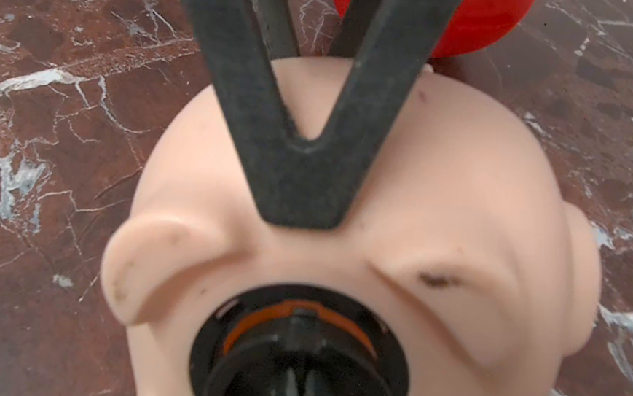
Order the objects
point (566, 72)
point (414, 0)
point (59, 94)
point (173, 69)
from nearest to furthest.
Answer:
point (414, 0), point (59, 94), point (173, 69), point (566, 72)

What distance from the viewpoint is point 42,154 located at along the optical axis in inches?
8.06

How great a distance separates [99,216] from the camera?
0.193m

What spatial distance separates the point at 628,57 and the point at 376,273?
0.332 m

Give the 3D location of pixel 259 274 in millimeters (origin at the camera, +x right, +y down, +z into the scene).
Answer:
(-11, 12, 93)

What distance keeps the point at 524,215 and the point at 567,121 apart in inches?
8.31

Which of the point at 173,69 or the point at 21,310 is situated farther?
the point at 173,69

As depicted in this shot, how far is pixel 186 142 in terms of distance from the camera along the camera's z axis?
0.101 meters

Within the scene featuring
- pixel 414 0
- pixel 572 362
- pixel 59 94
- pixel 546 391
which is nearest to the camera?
pixel 414 0

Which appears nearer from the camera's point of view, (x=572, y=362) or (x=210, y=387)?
(x=210, y=387)

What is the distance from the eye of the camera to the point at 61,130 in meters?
0.214

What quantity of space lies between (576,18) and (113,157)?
33.3cm

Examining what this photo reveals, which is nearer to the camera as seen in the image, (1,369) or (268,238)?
(268,238)

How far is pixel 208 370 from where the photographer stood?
102 millimetres

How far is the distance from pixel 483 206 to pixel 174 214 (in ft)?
0.187

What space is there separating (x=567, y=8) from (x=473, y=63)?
12.5cm

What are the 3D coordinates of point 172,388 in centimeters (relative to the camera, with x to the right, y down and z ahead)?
(-3.0, 3.6, 10.8)

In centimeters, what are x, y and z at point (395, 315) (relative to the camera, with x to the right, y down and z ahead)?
(1.4, 1.9, 9.6)

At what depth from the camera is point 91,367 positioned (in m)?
0.164

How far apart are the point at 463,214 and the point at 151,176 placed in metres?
0.064

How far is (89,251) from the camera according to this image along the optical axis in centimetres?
18.5

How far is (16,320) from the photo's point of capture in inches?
6.56

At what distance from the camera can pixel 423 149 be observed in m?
0.100
